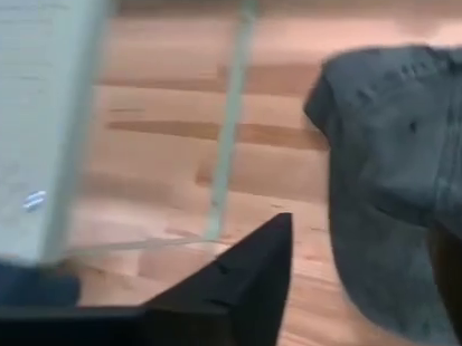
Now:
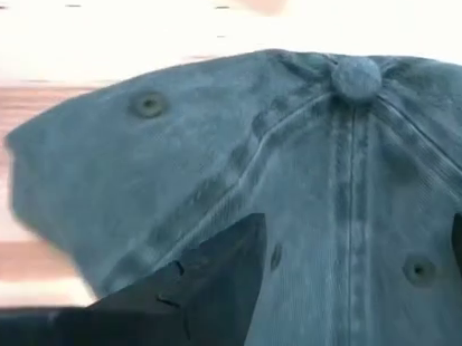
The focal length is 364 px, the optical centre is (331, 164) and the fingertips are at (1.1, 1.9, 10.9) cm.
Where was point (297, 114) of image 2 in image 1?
[431, 71]
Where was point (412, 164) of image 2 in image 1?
out of view
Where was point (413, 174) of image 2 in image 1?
out of view
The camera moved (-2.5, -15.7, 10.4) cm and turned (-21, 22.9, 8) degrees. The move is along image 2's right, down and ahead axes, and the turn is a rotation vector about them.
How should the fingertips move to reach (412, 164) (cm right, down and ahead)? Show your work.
Match in image 1: out of view, so can't triangulate
Depth ≈ 11.7 cm
Right of the camera = (x - centre x) · depth / focal length = (412 - 331) · 11.7 / 364 = 2.6 cm
Down from the camera = (y - centre y) · depth / focal length = (164 - 164) · 11.7 / 364 = 0.0 cm
From the fingertips = (right, down, depth) - fingertips = (2.6, 0.0, 11.7) - (1.1, 1.9, 10.9) = (1.5, -1.9, 0.8) cm
Would closing now pinch that exact spot? maybe
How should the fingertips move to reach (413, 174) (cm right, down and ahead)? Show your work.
Match in image 1: out of view, so can't triangulate
Depth ≈ 11.7 cm
Right of the camera = (x - centre x) · depth / focal length = (413 - 331) · 11.7 / 364 = 2.6 cm
Down from the camera = (y - centre y) · depth / focal length = (174 - 164) · 11.7 / 364 = 0.3 cm
From the fingertips = (right, down, depth) - fingertips = (2.6, 0.3, 11.7) - (1.1, 1.9, 10.9) = (1.5, -1.6, 0.8) cm
Would closing now pinch that exact spot? maybe
